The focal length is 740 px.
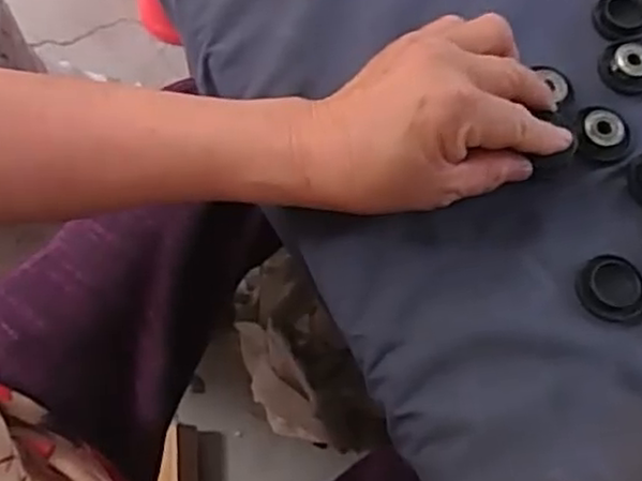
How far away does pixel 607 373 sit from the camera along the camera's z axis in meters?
0.352

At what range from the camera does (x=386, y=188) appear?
0.337 meters

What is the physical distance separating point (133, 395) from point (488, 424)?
234 millimetres

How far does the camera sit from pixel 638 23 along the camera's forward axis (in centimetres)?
42.4

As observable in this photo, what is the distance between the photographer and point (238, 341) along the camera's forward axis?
841 millimetres

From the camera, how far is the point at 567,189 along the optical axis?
0.388 meters

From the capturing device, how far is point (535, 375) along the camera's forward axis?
350 mm

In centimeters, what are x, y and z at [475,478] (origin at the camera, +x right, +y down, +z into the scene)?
(6.9, 10.5, 33.1)

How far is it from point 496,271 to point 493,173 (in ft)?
0.165

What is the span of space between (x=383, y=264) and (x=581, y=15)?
0.651 feet

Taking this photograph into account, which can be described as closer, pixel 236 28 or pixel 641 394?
pixel 641 394

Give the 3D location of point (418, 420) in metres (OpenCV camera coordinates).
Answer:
(0.045, 0.082, 0.342)

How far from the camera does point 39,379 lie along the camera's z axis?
45.8 cm

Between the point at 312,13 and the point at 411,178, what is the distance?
0.482ft

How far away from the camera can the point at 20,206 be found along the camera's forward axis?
340mm

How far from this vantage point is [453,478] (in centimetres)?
33.3

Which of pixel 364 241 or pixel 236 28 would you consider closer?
pixel 364 241

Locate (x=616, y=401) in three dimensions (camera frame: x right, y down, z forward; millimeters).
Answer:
(138, 75, 347)

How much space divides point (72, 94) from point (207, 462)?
1.879 feet

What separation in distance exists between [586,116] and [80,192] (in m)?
0.263
